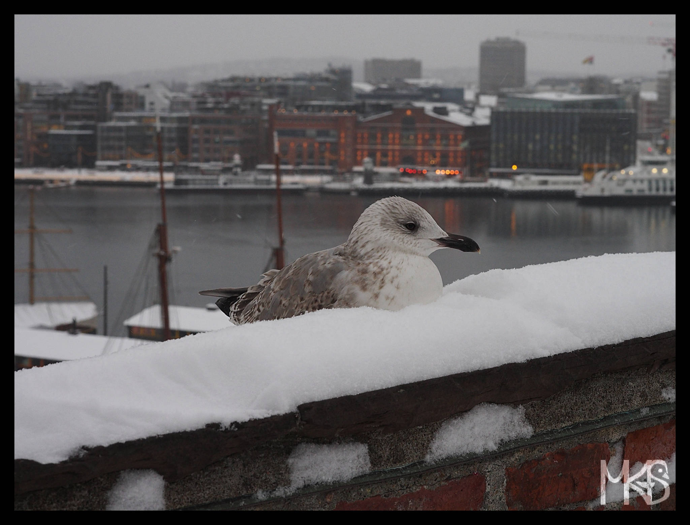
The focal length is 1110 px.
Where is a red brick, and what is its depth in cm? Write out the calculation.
Position in the image: (428, 499)
Edge pixels: (335, 508), (485, 489)
Size in the image = sqrt((485 - 335)^2 + (508 - 489)^2) = 151 px
True size: about 22.1 cm
Distance = focal length * true size / size in the image = 1110 * 22.1 / 151 = 162.5 cm
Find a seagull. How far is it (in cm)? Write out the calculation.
Position in the image: (354, 269)
Edge pixels: (223, 311), (470, 238)
Size in the image = sqrt((470 - 223)^2 + (311 - 238)^2) = 258 px
True size: about 40.8 cm
Distance = focal length * true size / size in the image = 1110 * 40.8 / 258 = 175.5 cm
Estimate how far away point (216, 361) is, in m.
1.59
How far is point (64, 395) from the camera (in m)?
1.57
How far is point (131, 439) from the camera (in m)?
1.56
